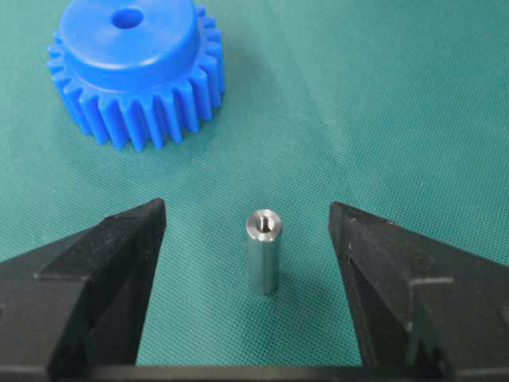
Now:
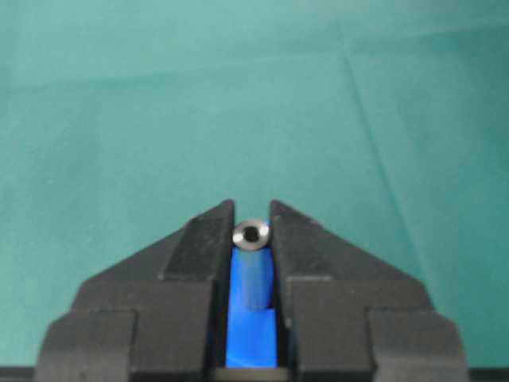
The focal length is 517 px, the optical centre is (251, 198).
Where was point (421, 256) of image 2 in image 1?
[285, 23]
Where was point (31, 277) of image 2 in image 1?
out of view
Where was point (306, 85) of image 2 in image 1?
out of view
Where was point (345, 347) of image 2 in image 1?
on the gripper
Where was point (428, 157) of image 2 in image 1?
out of view
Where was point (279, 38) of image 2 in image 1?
out of view
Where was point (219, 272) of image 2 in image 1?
on the gripper
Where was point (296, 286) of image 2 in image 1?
on the gripper
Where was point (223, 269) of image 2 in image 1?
on the gripper
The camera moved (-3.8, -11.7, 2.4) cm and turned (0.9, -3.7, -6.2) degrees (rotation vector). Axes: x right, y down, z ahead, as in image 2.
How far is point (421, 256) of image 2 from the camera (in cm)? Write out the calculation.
Same point in image 1: (285, 23)
Lens distortion: small
Without the rotation = (285, 23) rotated by (-0.9, 3.7, 6.2) degrees = (337, 37)
Disparity in y = 37 - 256 = -219 px
Pixels from centre = 37 - 198 = -161 px
Depth = (focal length * move down - pixels from centre * move ahead) / disparity = (517 * (-11.7) - (-161) * 2.4) / (-219) = (-6048.9 - (-386.4)) / (-219) = -5662.5 / (-219) = 25.9 cm
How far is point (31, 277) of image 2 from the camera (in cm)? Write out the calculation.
Same point in image 1: out of view, so can't triangulate
Estimated depth ≈ 25.6 cm
